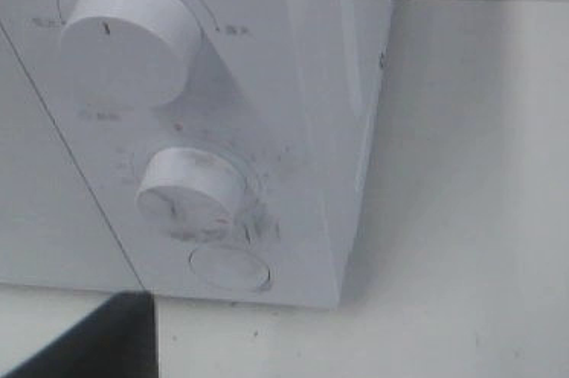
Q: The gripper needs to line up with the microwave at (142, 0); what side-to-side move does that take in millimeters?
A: left 64 mm
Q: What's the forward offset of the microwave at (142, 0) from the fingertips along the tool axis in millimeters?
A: ~117 mm
